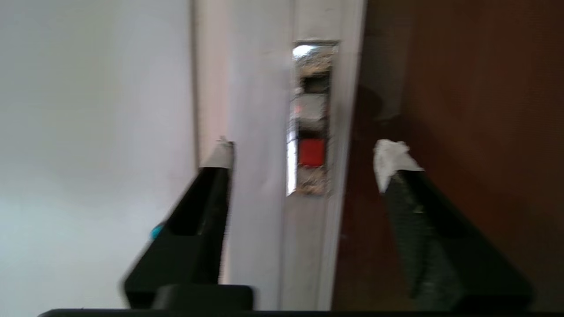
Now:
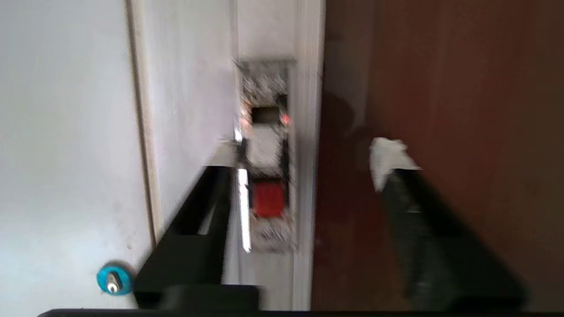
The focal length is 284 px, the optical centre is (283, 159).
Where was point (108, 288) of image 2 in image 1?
hidden
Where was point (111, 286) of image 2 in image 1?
hidden
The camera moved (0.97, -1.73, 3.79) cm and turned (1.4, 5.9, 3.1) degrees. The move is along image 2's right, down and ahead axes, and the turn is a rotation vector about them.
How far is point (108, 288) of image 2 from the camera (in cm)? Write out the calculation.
Same point in image 1: hidden, so can't triangulate
Depth by eye ≈ 39.2 cm
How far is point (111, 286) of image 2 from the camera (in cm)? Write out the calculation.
Same point in image 1: hidden, so can't triangulate
Depth by eye ≈ 38.9 cm
